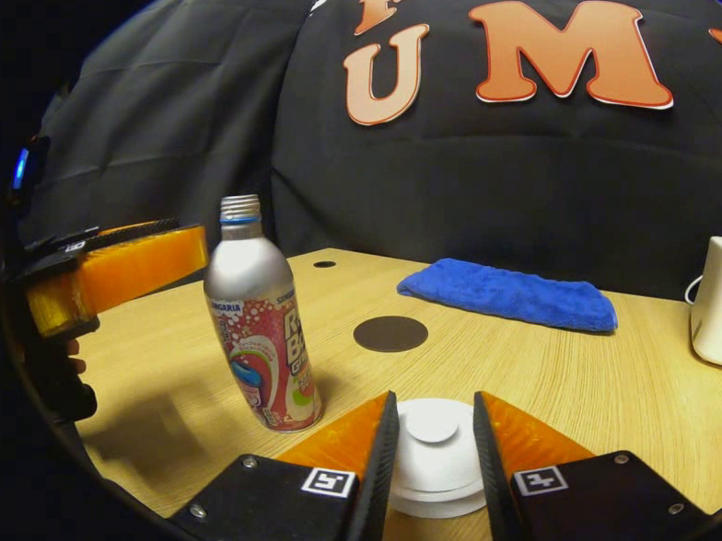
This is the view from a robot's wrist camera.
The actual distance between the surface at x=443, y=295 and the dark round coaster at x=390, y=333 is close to 0.124 meters.
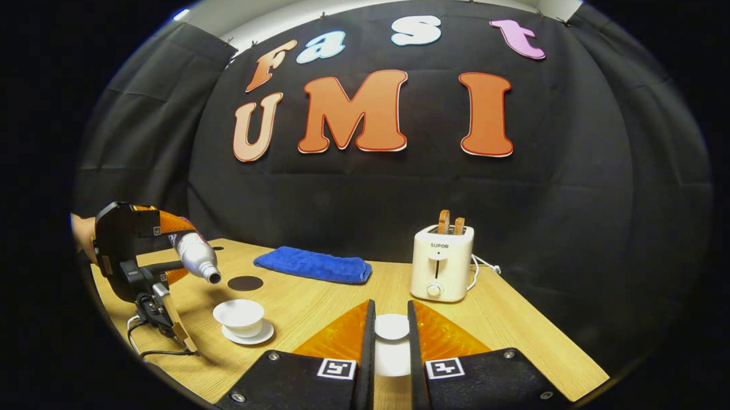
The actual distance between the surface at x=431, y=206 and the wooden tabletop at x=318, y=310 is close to 0.409 meters.
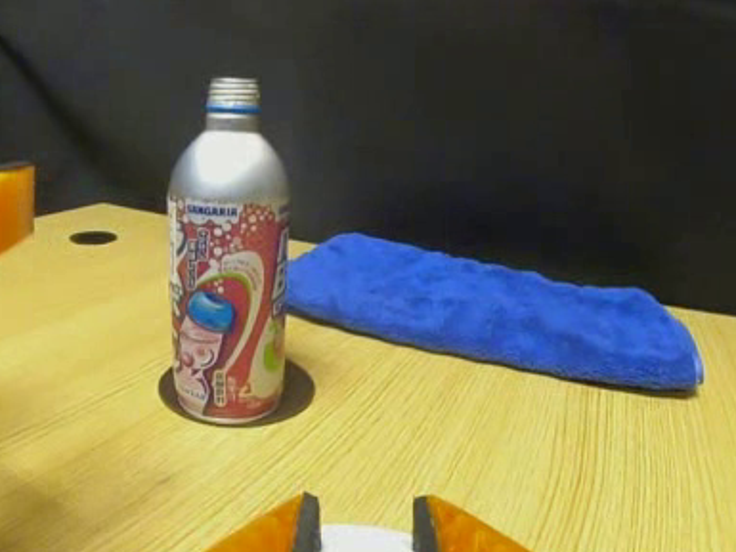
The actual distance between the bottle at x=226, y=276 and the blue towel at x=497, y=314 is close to 0.235 meters.
